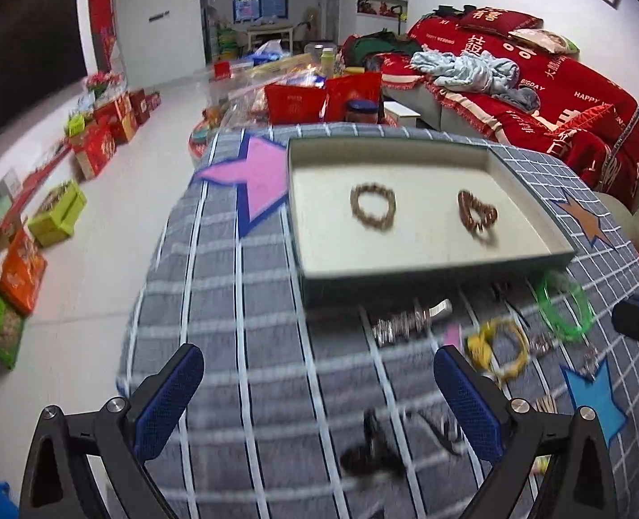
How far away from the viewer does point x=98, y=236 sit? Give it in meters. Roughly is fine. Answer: 1.05 m
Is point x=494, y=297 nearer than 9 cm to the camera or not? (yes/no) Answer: no
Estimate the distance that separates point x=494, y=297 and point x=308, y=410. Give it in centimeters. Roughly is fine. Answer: 17 cm
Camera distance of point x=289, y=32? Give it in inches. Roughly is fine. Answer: 160 in
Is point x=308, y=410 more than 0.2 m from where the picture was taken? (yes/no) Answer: no
